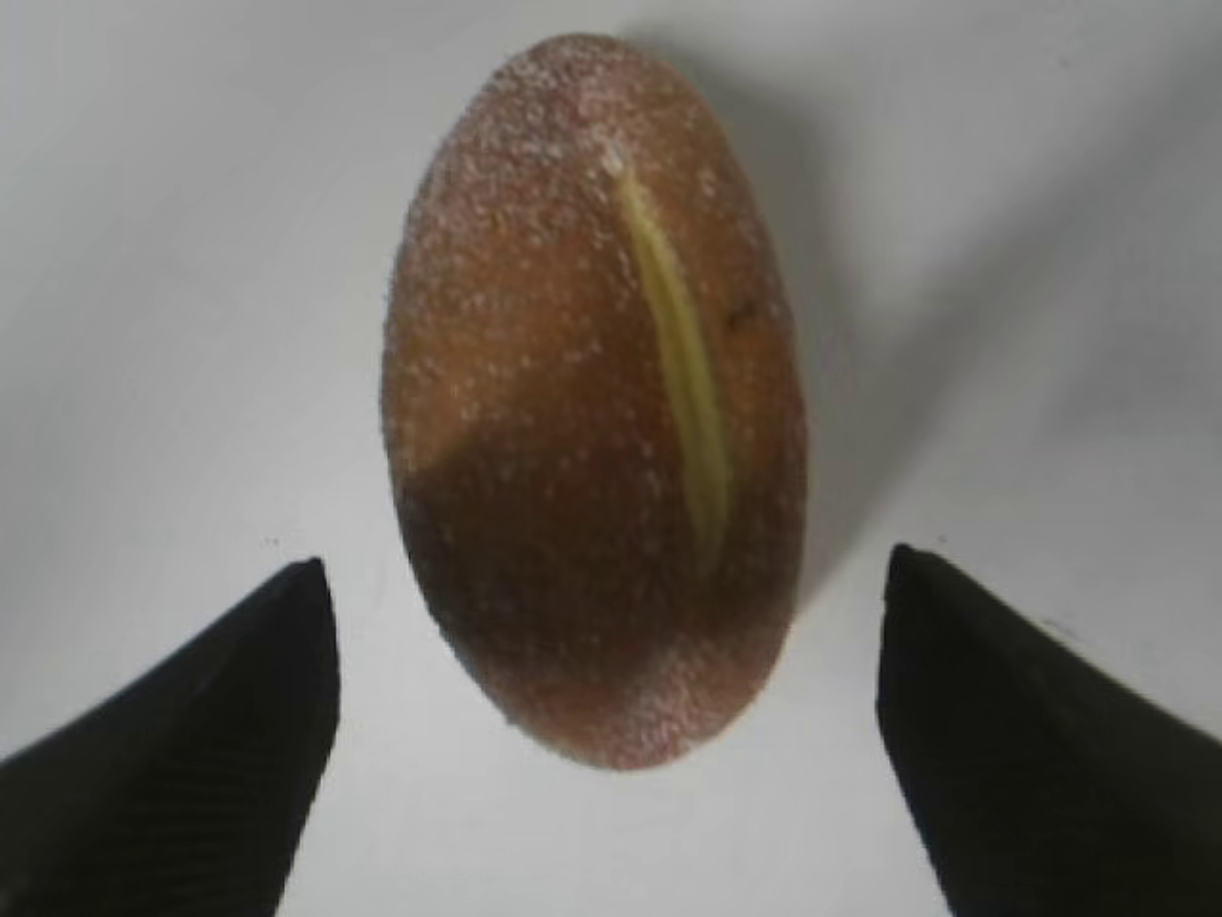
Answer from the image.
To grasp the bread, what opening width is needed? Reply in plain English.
I'd say 2.3 in.
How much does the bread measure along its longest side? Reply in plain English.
Looks like 4.3 in.
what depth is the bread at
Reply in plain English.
Roughly 4.7 in from the viewpoint.
